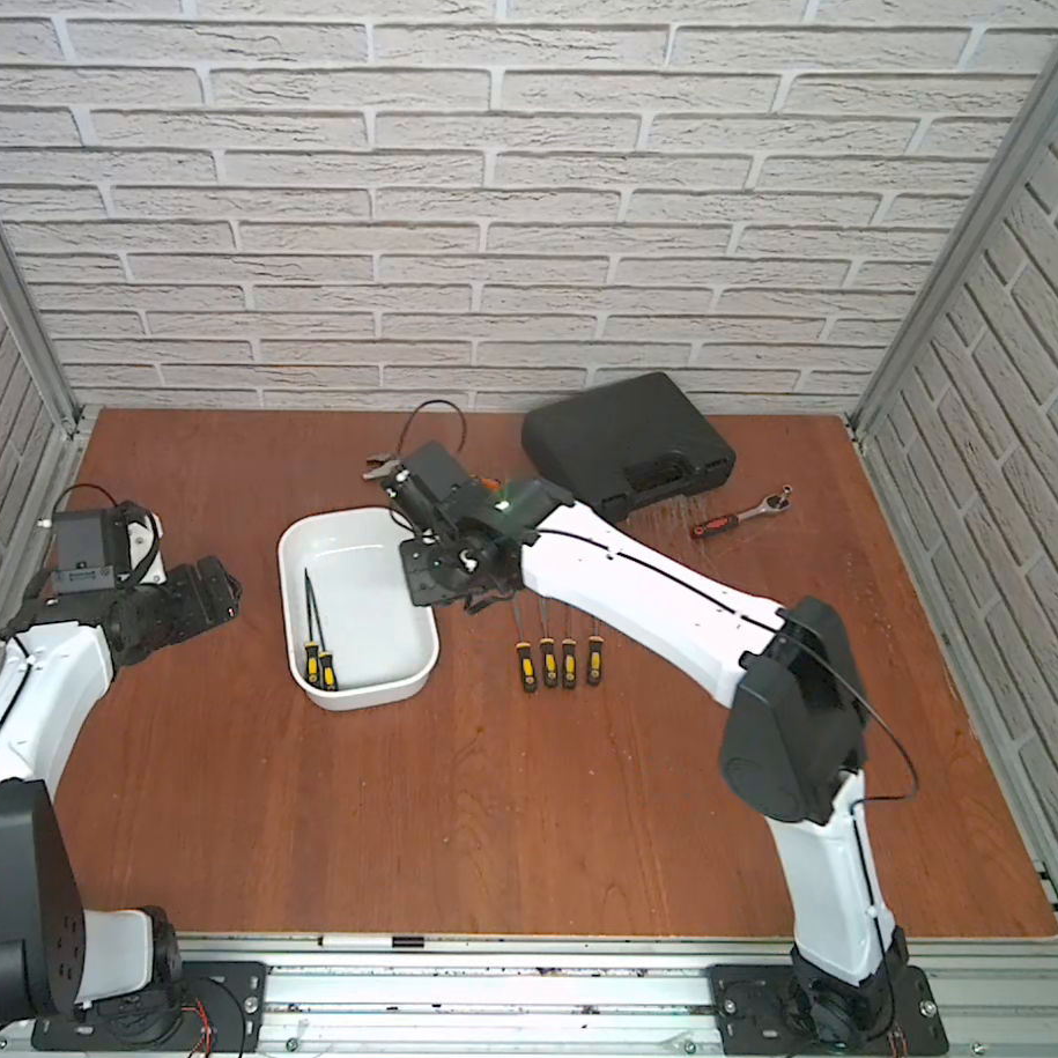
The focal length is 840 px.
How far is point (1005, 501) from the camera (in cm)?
97.1
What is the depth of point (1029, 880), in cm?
83.8
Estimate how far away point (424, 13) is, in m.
0.845
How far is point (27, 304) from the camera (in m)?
1.100
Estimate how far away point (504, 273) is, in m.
1.090
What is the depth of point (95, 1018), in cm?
68.8
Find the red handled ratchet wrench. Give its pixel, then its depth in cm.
(776, 502), 111.5 cm
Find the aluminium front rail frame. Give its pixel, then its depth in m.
(496, 1043), 0.750 m
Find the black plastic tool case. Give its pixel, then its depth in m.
(655, 442), 1.148 m
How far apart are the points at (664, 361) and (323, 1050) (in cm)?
93.5
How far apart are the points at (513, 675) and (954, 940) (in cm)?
49.1
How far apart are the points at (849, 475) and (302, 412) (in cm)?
78.8
